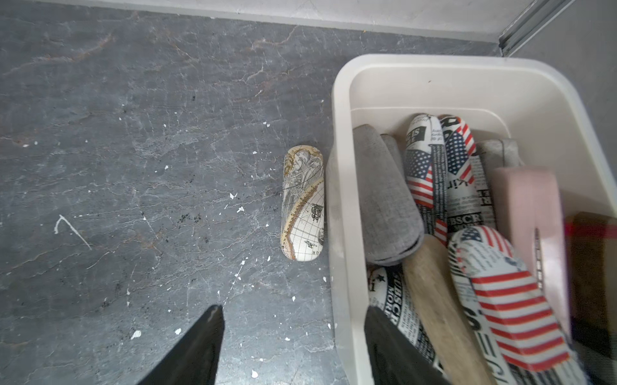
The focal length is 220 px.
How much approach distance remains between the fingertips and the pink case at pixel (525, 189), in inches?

3.6

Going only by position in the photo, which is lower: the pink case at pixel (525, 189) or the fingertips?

the fingertips

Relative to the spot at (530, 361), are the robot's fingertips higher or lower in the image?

higher

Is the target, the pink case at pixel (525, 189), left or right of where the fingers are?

right

